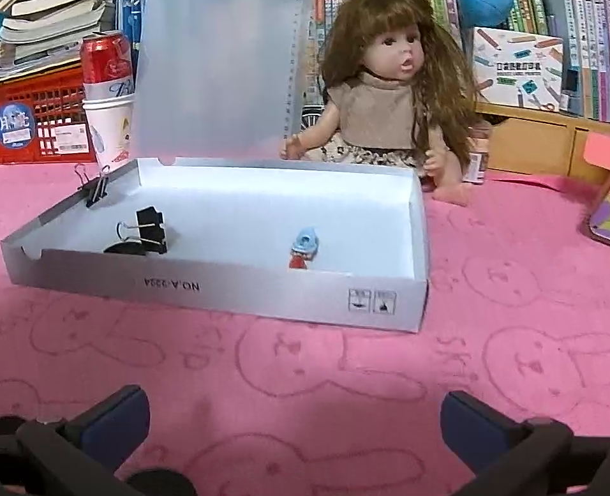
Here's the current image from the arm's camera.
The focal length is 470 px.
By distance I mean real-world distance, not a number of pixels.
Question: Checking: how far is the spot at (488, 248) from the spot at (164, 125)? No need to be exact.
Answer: 40 cm.

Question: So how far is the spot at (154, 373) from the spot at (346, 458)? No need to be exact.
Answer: 11 cm.

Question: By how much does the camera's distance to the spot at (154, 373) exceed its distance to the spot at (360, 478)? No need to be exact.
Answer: 5 cm.

